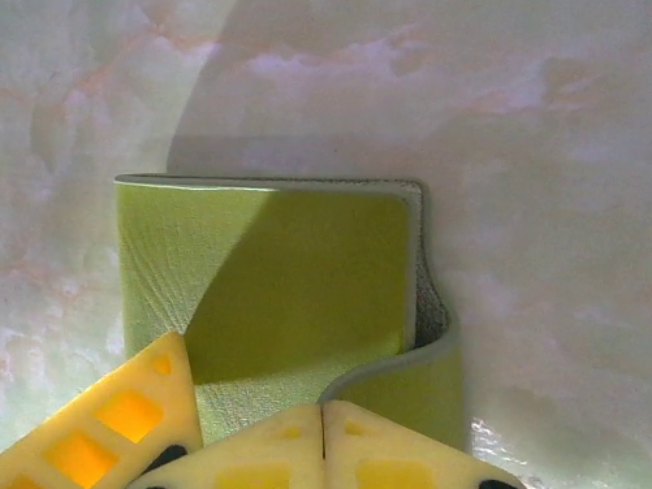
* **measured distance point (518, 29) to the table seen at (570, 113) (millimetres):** 18
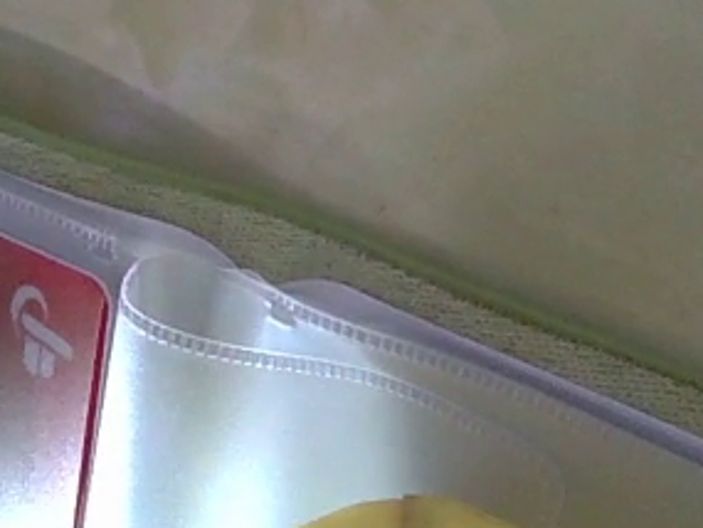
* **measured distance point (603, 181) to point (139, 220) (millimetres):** 50
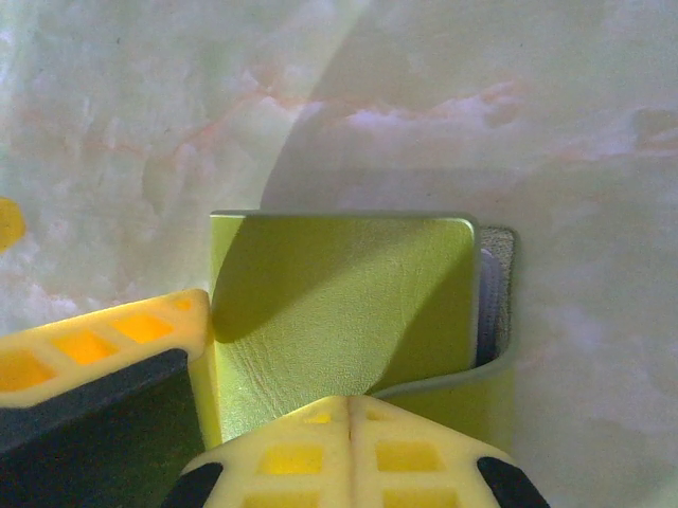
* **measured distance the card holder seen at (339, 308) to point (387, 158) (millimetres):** 40
